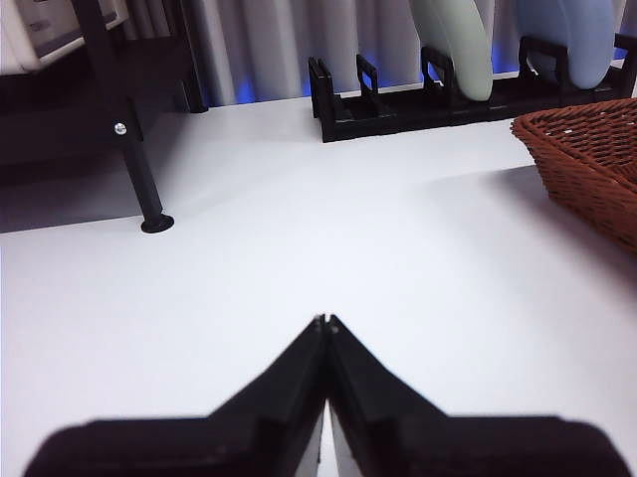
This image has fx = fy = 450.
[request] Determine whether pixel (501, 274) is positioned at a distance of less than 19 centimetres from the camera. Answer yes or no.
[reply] no
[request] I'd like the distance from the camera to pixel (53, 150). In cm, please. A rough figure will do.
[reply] Pixel (53, 150) sits about 35 centimetres away.
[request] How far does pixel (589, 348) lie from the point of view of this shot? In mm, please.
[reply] Around 257 millimetres.
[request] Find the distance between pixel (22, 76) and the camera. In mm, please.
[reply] Estimated at 385 millimetres.
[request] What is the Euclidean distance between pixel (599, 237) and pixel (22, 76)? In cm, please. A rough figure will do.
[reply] It's about 49 centimetres.
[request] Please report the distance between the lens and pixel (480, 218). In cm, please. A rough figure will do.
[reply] 39 centimetres.
